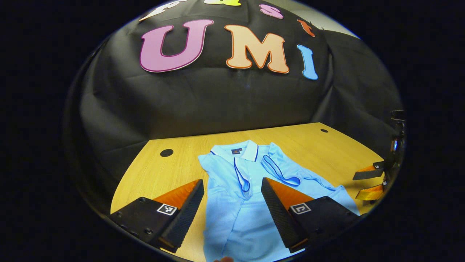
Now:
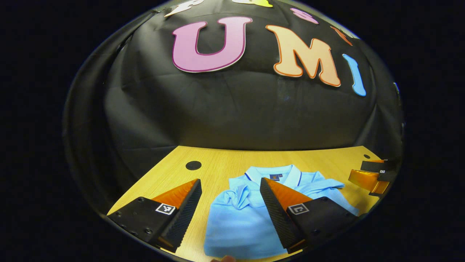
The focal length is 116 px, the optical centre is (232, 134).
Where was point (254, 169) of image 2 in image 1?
[217, 146]
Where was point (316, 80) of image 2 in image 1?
[265, 69]
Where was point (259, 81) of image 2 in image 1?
[213, 75]
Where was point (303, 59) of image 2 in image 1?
[253, 53]
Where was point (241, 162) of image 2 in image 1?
[206, 144]
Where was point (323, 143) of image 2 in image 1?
[278, 122]
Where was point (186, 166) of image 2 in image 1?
[161, 154]
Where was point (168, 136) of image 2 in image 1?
[140, 132]
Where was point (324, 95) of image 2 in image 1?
[275, 81]
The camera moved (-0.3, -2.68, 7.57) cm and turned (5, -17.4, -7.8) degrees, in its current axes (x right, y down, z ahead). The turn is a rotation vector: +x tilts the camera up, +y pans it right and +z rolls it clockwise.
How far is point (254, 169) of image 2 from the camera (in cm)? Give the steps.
Same point in image 1: (217, 146)
Lens distortion: too large to triangulate
Estimated depth: about 31.1 cm
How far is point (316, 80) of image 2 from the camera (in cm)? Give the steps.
Same point in image 1: (265, 69)
Lens distortion: too large to triangulate
Estimated depth: about 30.2 cm
